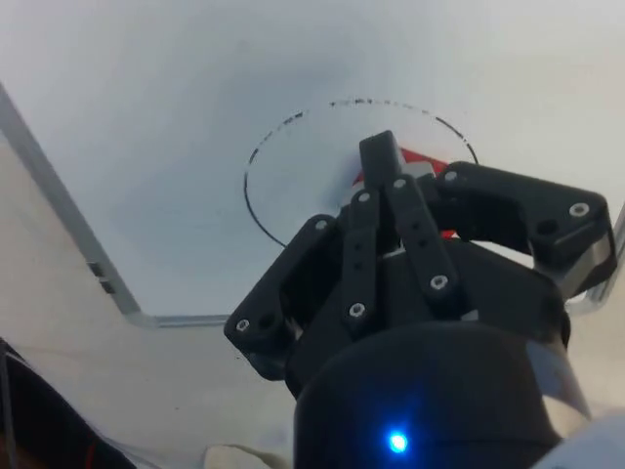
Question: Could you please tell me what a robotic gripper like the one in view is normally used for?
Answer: Grasping and moving objects

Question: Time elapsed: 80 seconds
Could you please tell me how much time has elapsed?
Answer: 80 seconds

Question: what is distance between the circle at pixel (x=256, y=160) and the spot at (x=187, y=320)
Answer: 206 mm

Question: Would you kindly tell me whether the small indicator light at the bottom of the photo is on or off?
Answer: The indicator light is on.

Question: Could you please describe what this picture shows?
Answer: A black robotic gripper with a glowing blue light reaches over a white board with a partly worn black circle drawn on it, and something red is partly hidden behind its fingers.

